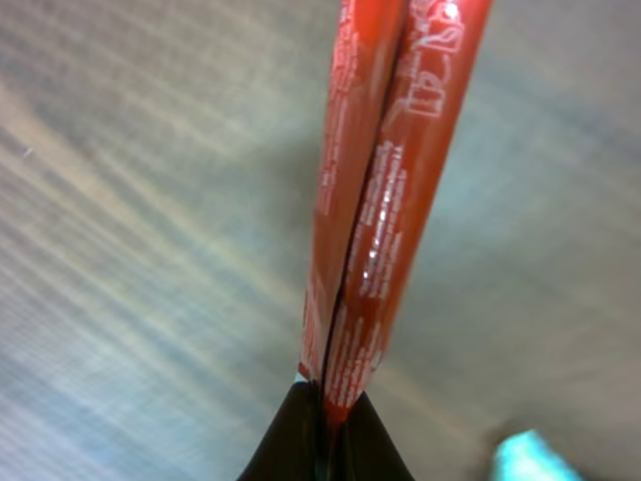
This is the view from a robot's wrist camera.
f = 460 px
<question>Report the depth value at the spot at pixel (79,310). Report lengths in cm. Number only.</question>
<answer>14.7</answer>
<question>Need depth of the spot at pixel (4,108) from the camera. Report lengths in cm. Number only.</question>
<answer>14.3</answer>
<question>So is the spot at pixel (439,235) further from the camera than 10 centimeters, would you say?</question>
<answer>Yes.</answer>
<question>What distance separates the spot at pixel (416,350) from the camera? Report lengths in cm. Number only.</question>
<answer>14.6</answer>
